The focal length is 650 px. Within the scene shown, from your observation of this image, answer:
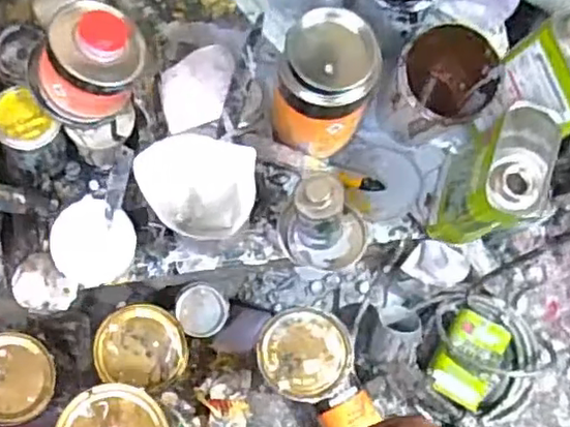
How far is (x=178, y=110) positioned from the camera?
0.80 m

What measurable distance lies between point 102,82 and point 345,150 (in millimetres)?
333

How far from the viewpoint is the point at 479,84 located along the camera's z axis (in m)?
0.79

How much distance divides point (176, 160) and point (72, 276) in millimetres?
212

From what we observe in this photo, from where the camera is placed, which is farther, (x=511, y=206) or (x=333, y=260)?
(x=333, y=260)

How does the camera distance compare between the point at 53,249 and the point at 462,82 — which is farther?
the point at 462,82

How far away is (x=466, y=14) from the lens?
90.7cm

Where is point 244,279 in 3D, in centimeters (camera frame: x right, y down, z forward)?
(-8.8, 14.4, 138.7)

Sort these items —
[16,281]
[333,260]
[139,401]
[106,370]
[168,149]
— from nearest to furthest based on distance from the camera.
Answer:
[168,149]
[16,281]
[333,260]
[139,401]
[106,370]

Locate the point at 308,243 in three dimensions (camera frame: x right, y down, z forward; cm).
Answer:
(2.8, 3.8, 80.3)

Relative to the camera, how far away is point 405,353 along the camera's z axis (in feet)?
4.25

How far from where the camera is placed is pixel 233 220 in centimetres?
66.1

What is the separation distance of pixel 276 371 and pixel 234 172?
55.0 cm

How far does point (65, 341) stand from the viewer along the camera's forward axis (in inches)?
51.72

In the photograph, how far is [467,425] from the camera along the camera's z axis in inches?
51.28

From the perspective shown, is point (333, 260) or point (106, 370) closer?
point (333, 260)

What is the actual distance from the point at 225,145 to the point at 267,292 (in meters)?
0.76

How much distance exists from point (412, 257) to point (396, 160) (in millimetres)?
509

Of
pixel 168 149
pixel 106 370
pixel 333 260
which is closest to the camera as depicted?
pixel 168 149

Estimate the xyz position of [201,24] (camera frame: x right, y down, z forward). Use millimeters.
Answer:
(-112, -245, 872)

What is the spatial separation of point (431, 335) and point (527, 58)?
76.0cm

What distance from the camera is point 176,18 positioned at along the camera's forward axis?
877 mm

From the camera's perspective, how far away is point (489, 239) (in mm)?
1399
